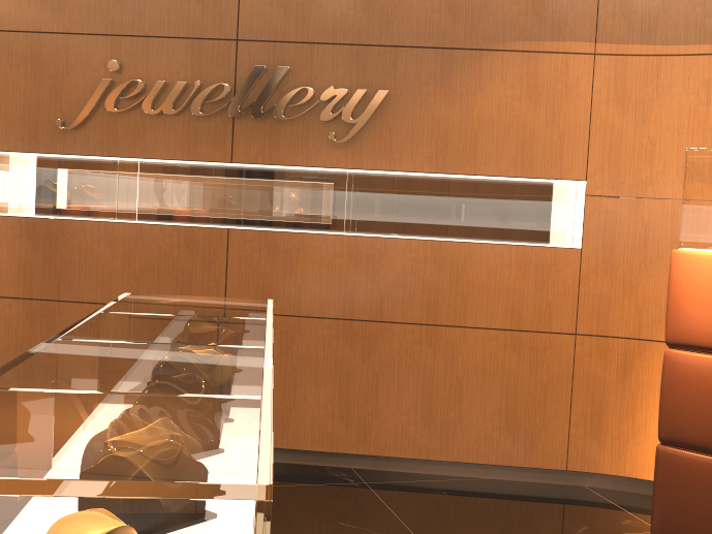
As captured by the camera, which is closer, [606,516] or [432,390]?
[606,516]

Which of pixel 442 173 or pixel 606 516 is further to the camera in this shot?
pixel 442 173

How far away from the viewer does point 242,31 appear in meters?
5.57

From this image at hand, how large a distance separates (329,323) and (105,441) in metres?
4.17

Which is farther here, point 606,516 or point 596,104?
point 596,104

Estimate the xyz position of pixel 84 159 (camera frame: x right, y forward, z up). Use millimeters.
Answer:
(-1691, 5714, 669)

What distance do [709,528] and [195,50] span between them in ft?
12.8

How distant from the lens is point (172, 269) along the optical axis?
5.70 m

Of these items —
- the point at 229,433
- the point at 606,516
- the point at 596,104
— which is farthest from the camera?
the point at 596,104

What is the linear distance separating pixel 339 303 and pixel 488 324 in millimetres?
912

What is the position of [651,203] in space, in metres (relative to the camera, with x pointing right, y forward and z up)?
(1.73, 5.35, 0.37)

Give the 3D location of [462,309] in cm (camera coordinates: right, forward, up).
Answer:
(64, 554, -26)

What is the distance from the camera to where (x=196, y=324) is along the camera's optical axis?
2.88m

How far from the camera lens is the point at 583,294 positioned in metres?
5.47

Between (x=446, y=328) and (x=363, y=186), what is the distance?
3.29 feet

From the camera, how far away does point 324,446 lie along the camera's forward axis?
18.6 feet

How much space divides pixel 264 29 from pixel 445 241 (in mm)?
1693

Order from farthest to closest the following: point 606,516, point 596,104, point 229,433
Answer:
1. point 596,104
2. point 606,516
3. point 229,433

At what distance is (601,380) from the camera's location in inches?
216

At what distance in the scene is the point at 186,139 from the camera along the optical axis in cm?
564

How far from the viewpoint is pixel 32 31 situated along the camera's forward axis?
570cm

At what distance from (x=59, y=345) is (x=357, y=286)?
131 inches

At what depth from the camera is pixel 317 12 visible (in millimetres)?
5520
